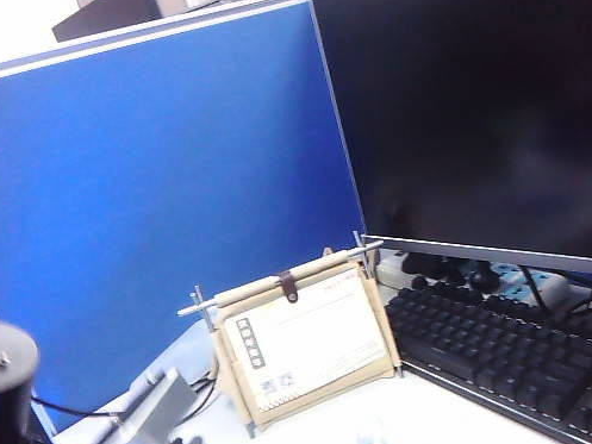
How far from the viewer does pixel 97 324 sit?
2.417 ft

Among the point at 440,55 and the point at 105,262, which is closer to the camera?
the point at 440,55

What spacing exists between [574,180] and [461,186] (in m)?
0.113

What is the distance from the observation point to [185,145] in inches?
30.22

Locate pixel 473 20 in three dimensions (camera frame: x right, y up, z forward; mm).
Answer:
(153, 174, 464)

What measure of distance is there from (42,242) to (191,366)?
240 millimetres

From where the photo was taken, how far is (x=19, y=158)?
658 millimetres

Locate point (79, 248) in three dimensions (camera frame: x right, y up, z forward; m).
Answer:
(-0.274, -0.034, 0.710)

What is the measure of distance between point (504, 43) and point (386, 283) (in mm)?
445

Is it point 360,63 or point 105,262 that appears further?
point 105,262

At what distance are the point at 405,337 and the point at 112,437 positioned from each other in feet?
1.384

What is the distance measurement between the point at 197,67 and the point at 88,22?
0.521 meters

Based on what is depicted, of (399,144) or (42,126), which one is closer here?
(399,144)

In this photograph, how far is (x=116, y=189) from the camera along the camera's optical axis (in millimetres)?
725

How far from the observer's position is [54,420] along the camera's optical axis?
72.4 cm

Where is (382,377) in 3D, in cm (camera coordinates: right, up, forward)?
(10.3, -18.5, 63.3)

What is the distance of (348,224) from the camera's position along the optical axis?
3.144 feet

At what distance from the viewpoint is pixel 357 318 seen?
624mm

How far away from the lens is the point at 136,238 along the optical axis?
2.457ft

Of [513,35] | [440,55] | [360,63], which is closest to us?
[513,35]

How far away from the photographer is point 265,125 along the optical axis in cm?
83.4

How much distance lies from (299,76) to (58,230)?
0.414m

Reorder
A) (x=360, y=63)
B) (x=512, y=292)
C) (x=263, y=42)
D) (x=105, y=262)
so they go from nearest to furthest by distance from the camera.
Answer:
(x=360, y=63)
(x=512, y=292)
(x=105, y=262)
(x=263, y=42)
